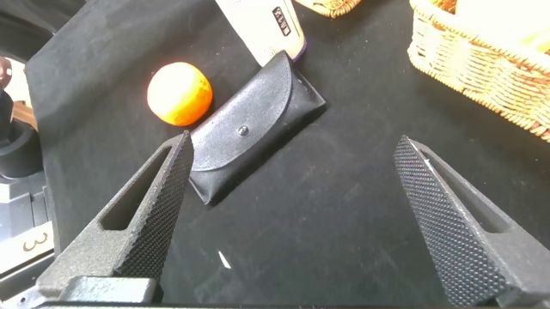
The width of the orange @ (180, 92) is 2.9 in.
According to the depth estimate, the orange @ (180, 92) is 12.4 in from the camera.
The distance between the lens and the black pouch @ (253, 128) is 10.8 in.
